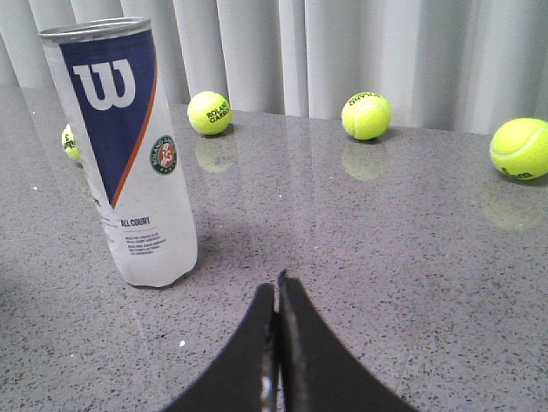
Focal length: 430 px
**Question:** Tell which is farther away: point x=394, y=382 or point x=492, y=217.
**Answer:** point x=492, y=217

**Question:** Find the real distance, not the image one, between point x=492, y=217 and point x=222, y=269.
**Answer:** approx. 10.5 inches

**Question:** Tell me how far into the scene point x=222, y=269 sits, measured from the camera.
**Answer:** approx. 15.2 inches

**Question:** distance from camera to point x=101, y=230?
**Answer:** approx. 18.1 inches

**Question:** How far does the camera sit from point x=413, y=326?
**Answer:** approx. 12.3 inches

